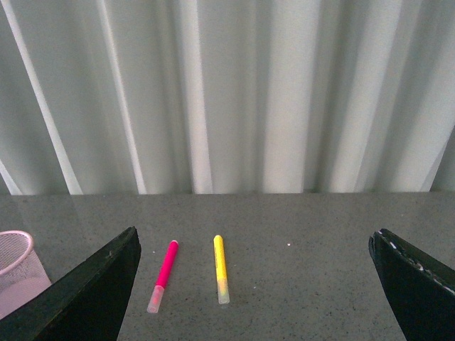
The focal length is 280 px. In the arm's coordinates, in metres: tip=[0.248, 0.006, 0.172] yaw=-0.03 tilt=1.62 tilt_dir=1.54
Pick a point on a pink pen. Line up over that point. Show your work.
Pink pen: pixel (164, 274)
Spot straight below the gripper: below the image
Error right in the image ≈ -0.116 m
Error up in the image ≈ 0.239 m
Image right, in the arm's axes = (cos(yaw), sin(yaw)) = (cos(-0.03), sin(-0.03)) = (1.000, -0.030)
Image up, in the arm's axes = (-sin(yaw), cos(yaw)) = (0.030, 1.000)
Move = error right * image right + error up * image up = -0.116 * (1.000, -0.030) + 0.239 * (0.030, 1.000) = (-0.109, 0.242) m
New position = tip + move = (0.248, 0.006) + (-0.109, 0.242) = (0.139, 0.248) m
Length of the move = sqrt((-0.109)^2 + 0.242^2) = 0.265 m
Lined up already (within 0.02 m)? 0.265 >= 0.02, so no
